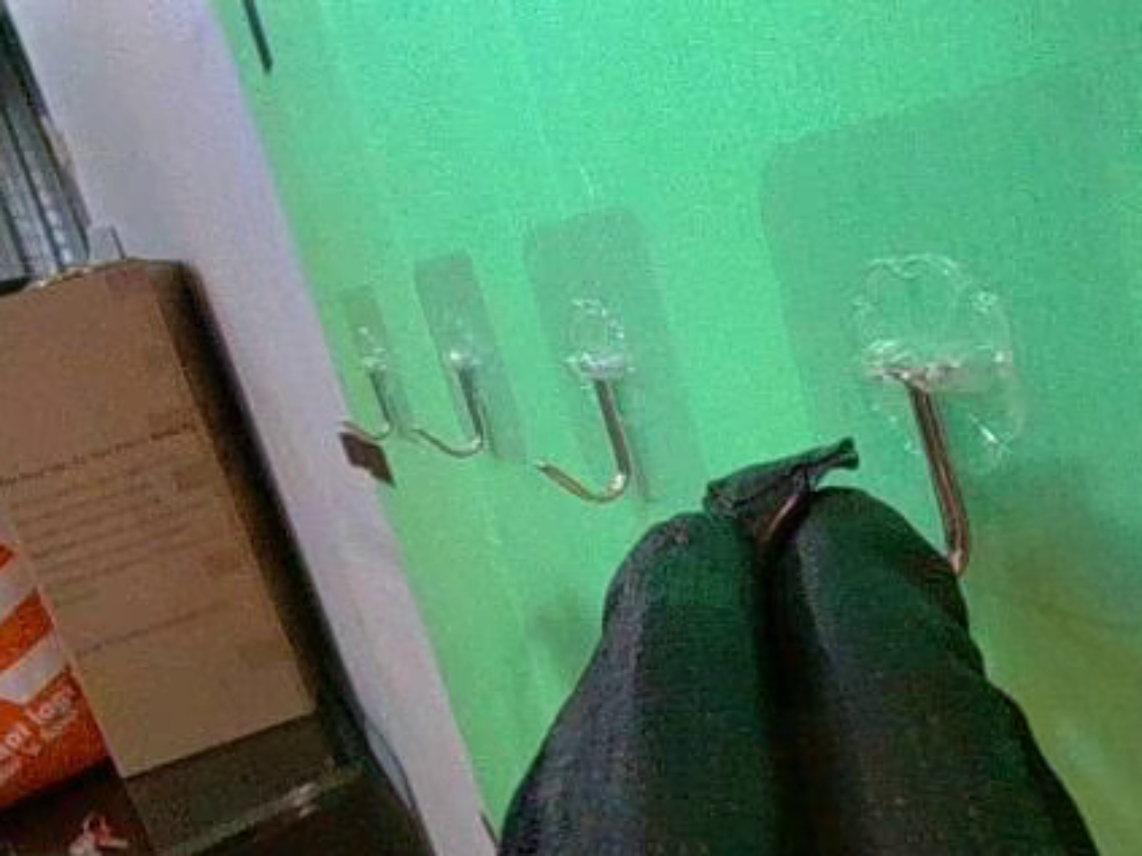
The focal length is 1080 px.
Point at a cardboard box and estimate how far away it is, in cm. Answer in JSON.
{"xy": [112, 441], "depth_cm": 84.9}
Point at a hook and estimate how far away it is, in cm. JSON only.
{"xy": [603, 384], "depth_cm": 20.9}
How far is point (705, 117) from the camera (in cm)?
14.9
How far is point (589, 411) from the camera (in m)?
0.223
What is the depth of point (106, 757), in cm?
89.9
